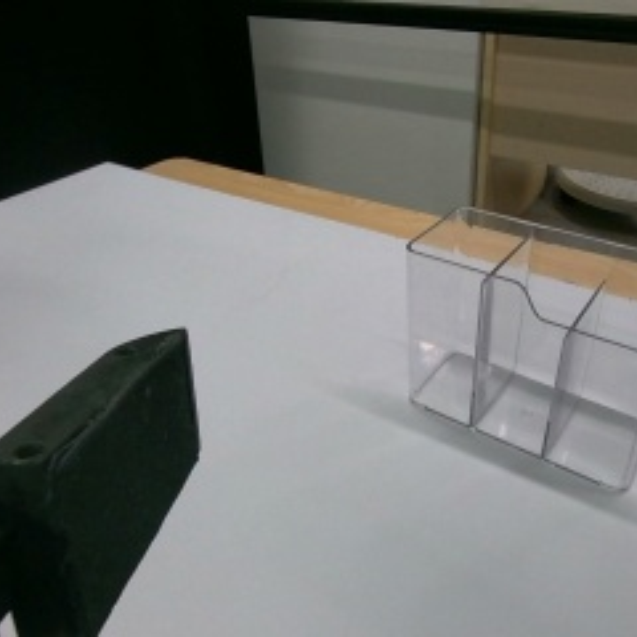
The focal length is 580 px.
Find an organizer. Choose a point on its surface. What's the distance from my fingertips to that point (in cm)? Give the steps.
Where the fingertips would meet: pixel (437, 362), depth ≈ 11.2 cm
Organizer: pixel (500, 311), depth ≈ 26.4 cm
Forward = object depth - fingertip depth = 26.4 - 11.2 = 15.2 cm
Right of the fingertips ≈ 4.1 cm
Down from the fingertips ≈ -1.2 cm
Distance = √(forward² + right² + down²) = √(15.2² + 4.1² + (-1.2)²) = 15.8 cm
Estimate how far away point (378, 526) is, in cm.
26.5
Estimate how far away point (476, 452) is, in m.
0.302
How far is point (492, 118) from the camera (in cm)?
148.6
